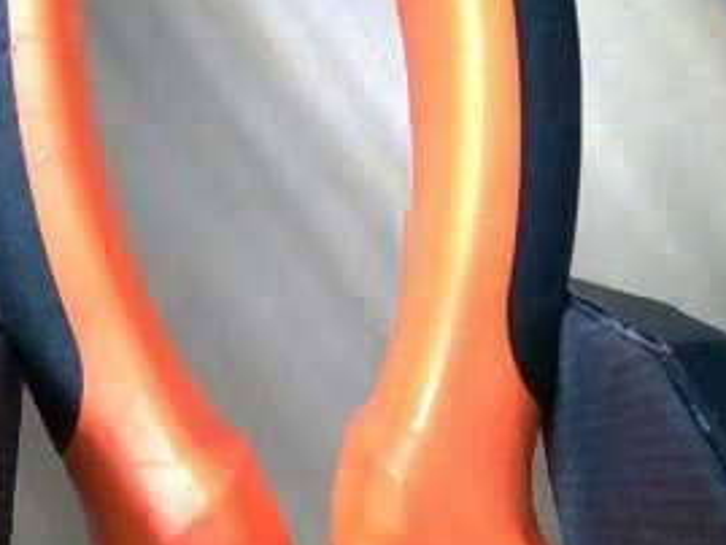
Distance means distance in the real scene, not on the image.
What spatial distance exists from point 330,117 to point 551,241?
0.533 ft

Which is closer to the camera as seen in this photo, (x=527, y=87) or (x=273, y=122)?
(x=527, y=87)

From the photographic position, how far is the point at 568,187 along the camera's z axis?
9.3cm

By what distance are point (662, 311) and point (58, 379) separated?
5.0cm

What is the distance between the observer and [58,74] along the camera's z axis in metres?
0.085

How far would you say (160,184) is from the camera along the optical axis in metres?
0.233

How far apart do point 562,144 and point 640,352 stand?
0.062 feet

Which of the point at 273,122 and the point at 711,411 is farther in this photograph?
the point at 273,122

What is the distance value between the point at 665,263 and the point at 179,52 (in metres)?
0.125

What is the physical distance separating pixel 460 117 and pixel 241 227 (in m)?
0.150

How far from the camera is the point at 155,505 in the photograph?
84 millimetres

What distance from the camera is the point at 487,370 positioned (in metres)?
0.090

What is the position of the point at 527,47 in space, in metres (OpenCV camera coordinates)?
(0.013, -0.019, 0.091)

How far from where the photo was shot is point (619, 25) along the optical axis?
0.914 ft

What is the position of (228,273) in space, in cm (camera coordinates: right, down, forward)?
(-3.0, 0.0, 23.2)

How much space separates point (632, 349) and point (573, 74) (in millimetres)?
24

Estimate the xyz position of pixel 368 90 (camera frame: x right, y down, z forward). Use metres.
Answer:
(0.001, -0.043, 0.254)

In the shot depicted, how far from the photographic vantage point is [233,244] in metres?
0.234

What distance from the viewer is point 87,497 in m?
0.086

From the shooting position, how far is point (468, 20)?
0.090 m
